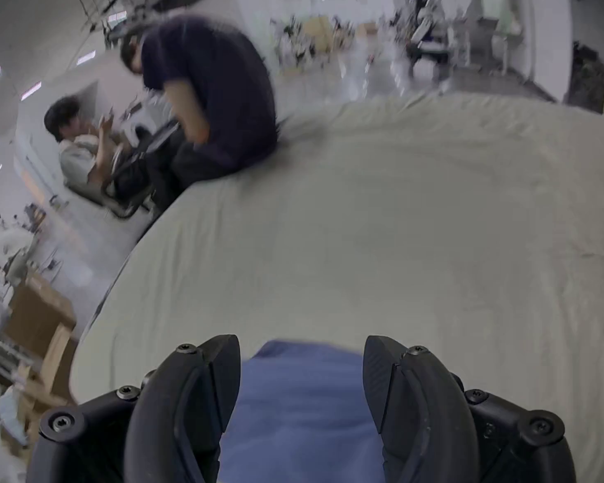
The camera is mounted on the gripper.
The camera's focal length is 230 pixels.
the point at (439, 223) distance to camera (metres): 0.332
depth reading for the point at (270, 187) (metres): 0.544
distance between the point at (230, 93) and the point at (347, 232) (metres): 0.462
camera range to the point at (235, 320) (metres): 0.326
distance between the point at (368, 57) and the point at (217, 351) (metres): 5.794
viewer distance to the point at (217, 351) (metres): 0.090
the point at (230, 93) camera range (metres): 0.502
